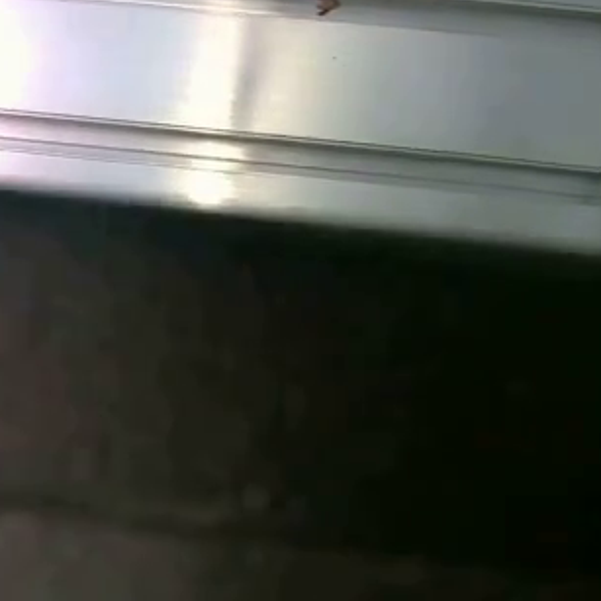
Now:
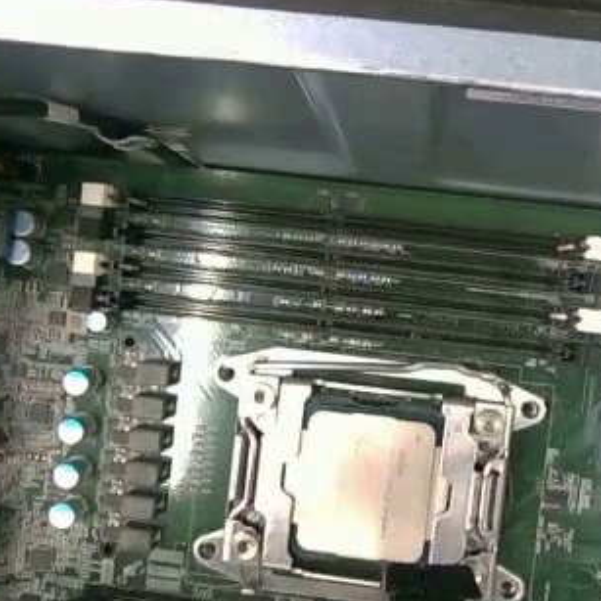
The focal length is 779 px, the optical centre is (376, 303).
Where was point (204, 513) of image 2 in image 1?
out of view
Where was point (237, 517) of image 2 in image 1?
out of view
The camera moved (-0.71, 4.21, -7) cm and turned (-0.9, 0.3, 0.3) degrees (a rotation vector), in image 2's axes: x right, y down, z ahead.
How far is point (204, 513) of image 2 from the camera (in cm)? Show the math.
Same point in image 1: out of view, so can't triangulate
Depth by eye ≈ 24.6 cm
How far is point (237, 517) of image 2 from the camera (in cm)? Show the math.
Same point in image 1: out of view, so can't triangulate
Depth by eye ≈ 24.1 cm
